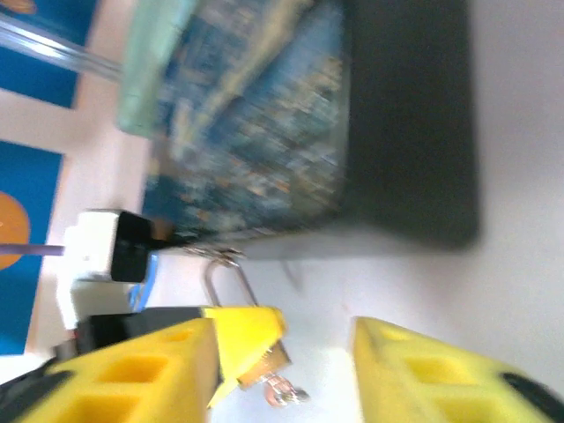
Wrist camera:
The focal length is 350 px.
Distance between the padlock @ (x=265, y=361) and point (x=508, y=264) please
~12.1 cm
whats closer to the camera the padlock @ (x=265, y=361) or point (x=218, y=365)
Point (x=218, y=365)
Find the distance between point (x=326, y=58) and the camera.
~11.0 cm
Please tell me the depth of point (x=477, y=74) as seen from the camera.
~16.0 cm
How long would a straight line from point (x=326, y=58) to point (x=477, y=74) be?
~9.3 cm
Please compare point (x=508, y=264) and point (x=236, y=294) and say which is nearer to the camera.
Point (x=508, y=264)
